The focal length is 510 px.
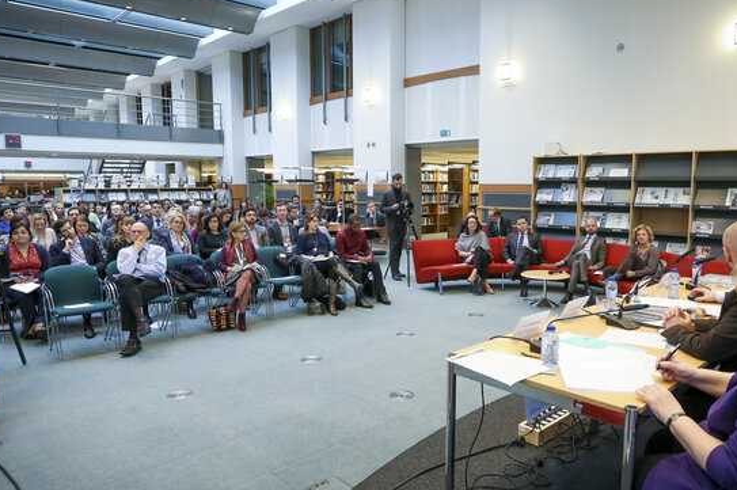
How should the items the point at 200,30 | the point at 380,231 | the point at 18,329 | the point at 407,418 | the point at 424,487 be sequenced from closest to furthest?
the point at 424,487 → the point at 407,418 → the point at 18,329 → the point at 380,231 → the point at 200,30

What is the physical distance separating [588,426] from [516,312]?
122 inches

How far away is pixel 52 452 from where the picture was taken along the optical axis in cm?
311

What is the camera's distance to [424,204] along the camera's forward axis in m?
13.4

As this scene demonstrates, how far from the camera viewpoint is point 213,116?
55.6 feet

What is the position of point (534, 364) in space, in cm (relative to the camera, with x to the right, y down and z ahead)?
(68, 48, 201)

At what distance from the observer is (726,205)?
6.20 meters

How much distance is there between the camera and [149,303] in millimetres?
5335

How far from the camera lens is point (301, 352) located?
478 centimetres

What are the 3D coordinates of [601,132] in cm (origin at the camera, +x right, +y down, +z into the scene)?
(367, -177, 769)

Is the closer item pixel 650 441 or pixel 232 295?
pixel 650 441

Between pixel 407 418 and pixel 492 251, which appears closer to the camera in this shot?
pixel 407 418

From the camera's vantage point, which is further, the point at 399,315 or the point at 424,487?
the point at 399,315

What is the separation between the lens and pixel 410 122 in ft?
37.1

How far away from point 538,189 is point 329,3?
665cm

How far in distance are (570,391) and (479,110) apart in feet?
27.7

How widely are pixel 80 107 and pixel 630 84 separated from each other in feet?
78.4

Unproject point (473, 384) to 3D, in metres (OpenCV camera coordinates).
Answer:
(0.81, 1.07, 3.82)

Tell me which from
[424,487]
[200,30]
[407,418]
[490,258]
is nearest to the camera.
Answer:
[424,487]

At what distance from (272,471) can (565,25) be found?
26.2 feet

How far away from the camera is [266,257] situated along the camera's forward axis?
255 inches

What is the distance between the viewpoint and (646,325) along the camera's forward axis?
2486 mm

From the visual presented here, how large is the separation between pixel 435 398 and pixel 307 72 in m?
11.8
